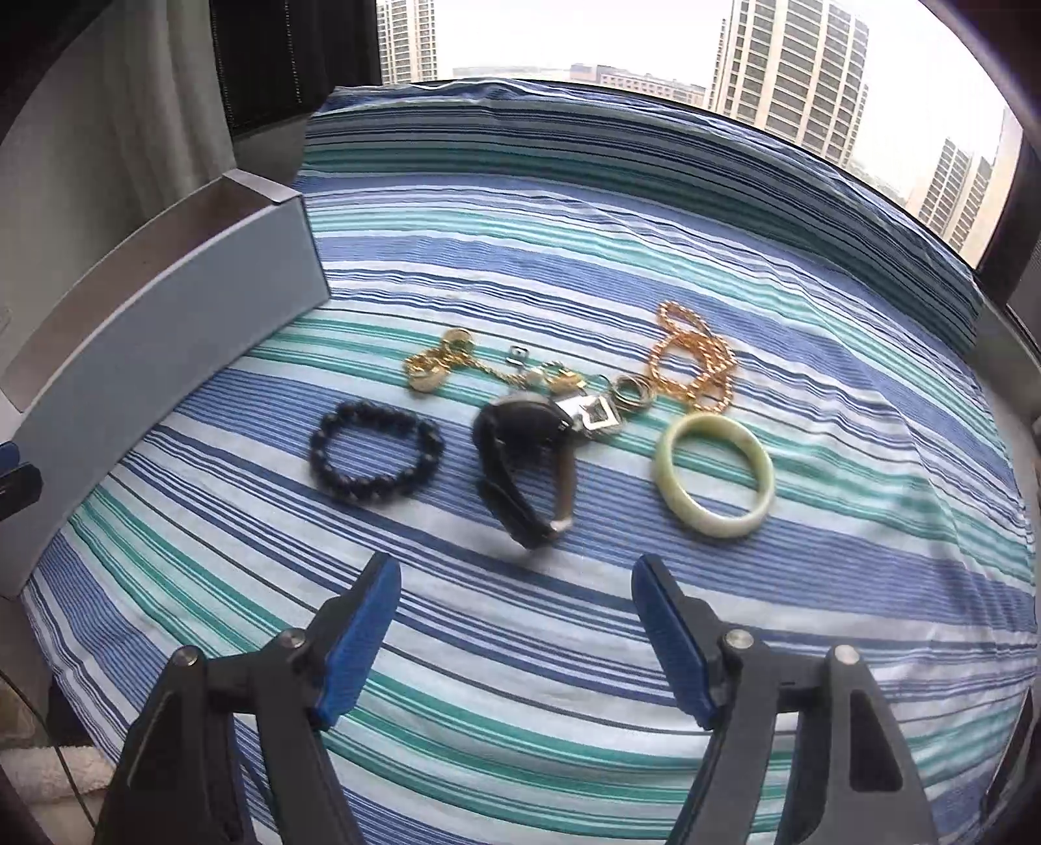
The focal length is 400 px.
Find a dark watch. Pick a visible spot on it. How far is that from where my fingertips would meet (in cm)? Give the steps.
Where the fingertips would meet: at (517, 560), depth ~ 12.9 cm
Dark watch: at (514, 426), depth ~ 19.0 cm
Forward = object depth - fingertip depth = 19.0 - 12.9 = 6.1 cm
Right of the fingertips ~ -0.1 cm
Down from the fingertips ~ -4.7 cm
Straight-line distance = sqrt(forward**2 + right**2 + down**2) = sqrt(6.1**2 + (-0.1)**2 + (-4.7)**2) = 7.7 cm
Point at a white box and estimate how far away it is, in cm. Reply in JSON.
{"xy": [226, 265], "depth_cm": 20.8}
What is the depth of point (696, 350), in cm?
26.5
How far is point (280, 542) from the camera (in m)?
0.187
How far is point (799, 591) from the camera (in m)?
0.171
